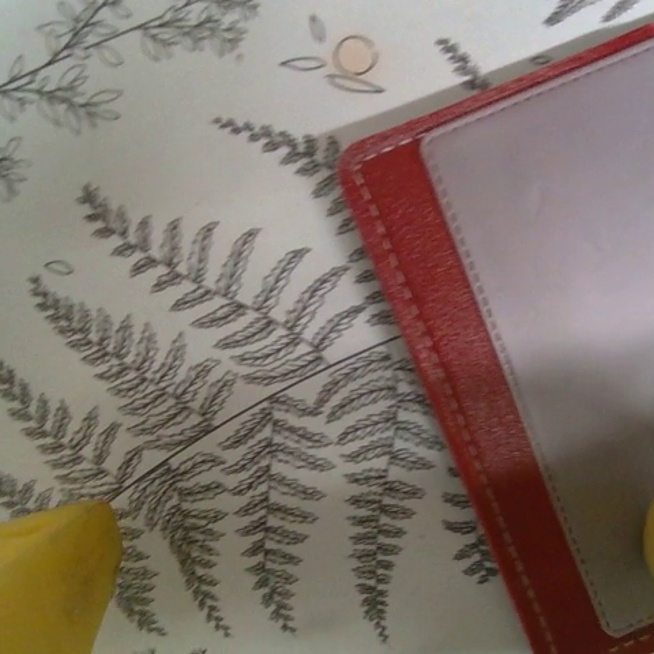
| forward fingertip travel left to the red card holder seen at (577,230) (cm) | 2.5 |
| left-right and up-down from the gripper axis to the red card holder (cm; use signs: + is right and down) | (3.6, -4.6) |
